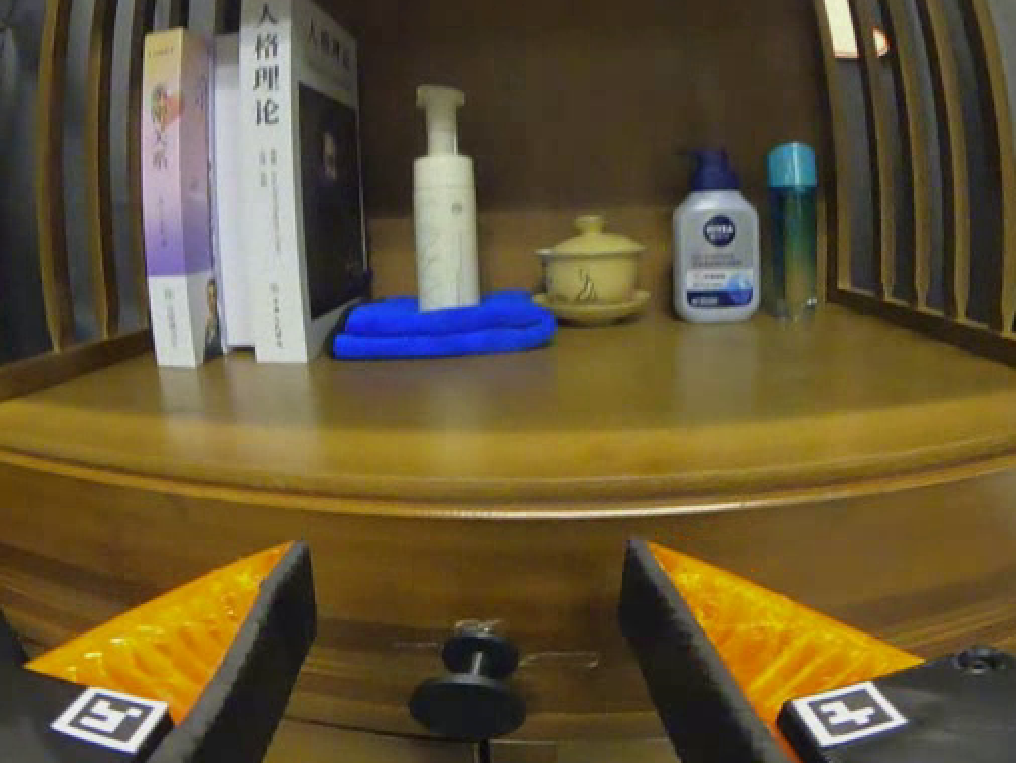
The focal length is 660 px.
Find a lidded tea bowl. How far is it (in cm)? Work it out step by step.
Position in the image: (591, 272)
Edge pixels: (543, 273), (644, 268)
Span in the image = √((644 - 543)² + (273 - 268)²) = 101 px
Real span ≈ 7.1 cm
Depth = focal length × real span / span in the image = 660 × 7.1 / 101 = 46.4 cm
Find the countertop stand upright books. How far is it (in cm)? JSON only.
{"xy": [251, 187], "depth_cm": 37.3}
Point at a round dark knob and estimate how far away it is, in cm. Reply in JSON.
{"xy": [466, 693], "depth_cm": 15.7}
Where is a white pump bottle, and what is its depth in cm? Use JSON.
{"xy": [444, 207], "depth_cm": 43.9}
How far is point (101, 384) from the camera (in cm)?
32.4
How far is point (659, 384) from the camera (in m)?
0.301
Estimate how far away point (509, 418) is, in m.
0.264
